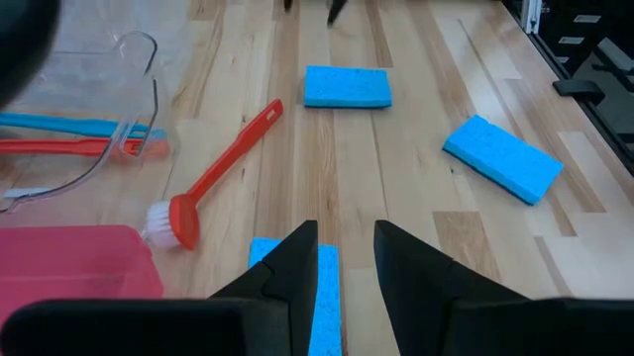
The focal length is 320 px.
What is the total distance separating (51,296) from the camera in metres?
0.234

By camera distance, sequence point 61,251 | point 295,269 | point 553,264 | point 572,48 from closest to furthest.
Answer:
point 295,269, point 61,251, point 553,264, point 572,48

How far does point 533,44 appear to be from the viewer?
0.477m

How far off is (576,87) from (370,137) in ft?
0.949

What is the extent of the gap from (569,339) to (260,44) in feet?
1.539

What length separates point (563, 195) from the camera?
1.028 feet

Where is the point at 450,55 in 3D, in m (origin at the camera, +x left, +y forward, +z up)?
(-0.184, 0.448, 0.176)

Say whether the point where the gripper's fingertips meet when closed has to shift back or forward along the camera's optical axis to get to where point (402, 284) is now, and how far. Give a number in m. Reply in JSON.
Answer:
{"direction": "back", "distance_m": 0.029}

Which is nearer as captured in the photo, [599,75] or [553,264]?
[553,264]

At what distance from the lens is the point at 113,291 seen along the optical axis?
0.777 feet

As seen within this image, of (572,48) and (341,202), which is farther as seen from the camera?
(572,48)

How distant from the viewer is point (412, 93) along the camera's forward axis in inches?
15.53

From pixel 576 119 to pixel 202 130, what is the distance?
436 millimetres

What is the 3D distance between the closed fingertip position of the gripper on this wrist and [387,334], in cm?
15.8

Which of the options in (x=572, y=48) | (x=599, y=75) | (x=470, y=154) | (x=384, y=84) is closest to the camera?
(x=470, y=154)

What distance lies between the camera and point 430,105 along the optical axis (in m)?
0.382

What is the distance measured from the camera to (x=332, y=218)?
0.938ft

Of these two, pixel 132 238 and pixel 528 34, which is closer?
pixel 132 238

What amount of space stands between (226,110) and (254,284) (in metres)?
0.328

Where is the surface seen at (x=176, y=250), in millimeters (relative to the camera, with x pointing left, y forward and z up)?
(116, 261, -57)

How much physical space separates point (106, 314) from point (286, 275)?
0.037 metres

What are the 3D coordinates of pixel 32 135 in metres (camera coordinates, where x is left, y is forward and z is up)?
(0.289, 0.319, 0.045)

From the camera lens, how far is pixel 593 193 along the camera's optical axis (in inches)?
12.43

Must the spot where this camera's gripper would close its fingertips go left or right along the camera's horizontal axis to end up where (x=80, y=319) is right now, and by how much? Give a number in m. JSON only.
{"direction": "left", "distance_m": 0.037}

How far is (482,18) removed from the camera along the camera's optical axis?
20.36 inches

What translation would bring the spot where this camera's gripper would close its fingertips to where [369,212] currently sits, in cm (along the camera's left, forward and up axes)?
(-3.6, 18.2, -0.9)

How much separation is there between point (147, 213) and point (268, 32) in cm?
31.3
